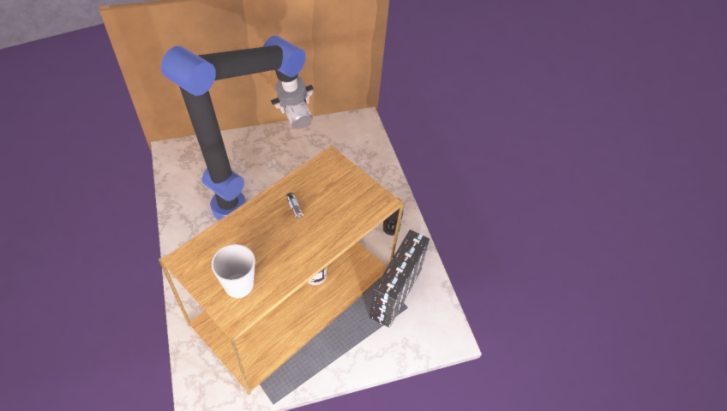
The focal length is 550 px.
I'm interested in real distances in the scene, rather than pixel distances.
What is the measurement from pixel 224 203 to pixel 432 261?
61.2 cm

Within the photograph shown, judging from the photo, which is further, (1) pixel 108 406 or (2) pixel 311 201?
(1) pixel 108 406

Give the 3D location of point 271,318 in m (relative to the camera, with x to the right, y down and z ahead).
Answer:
(-0.236, 0.291, 1.418)

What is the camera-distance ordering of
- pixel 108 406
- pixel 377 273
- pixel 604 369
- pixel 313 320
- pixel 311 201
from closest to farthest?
pixel 311 201, pixel 313 320, pixel 377 273, pixel 108 406, pixel 604 369

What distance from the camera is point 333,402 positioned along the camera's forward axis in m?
2.08

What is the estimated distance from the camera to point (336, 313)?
143.7cm

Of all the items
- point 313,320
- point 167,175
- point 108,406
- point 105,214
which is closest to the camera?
point 313,320

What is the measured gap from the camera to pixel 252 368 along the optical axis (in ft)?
4.39

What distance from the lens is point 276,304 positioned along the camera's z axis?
3.658ft

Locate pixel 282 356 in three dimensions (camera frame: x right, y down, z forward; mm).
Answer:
(-199, 372, 1360)

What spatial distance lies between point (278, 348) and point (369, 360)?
0.756ft

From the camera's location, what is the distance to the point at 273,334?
1.39 metres

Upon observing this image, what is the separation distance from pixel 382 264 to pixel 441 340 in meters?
0.26

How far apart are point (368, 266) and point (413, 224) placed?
0.21 meters

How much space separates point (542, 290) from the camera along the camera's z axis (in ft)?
7.94

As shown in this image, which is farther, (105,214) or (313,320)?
(105,214)

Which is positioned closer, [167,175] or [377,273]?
[377,273]

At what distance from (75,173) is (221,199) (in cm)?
148.6

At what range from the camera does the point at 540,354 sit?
2243mm

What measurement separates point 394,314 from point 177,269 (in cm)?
55.5

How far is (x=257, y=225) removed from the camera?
122.1 centimetres

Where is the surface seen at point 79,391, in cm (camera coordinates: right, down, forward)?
(-105.1, 69.0, 204.4)

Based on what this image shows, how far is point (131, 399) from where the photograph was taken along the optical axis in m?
2.04
